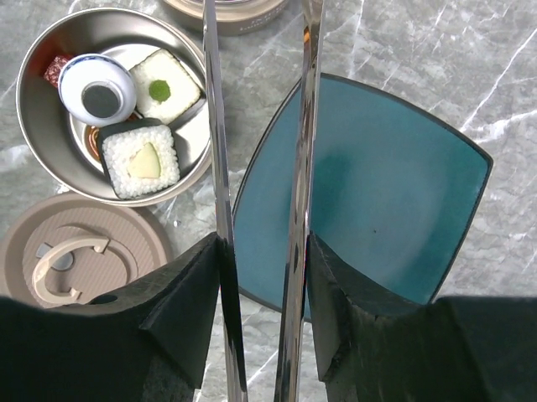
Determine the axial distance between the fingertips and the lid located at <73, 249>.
0.032m
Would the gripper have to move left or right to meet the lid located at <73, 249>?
Left
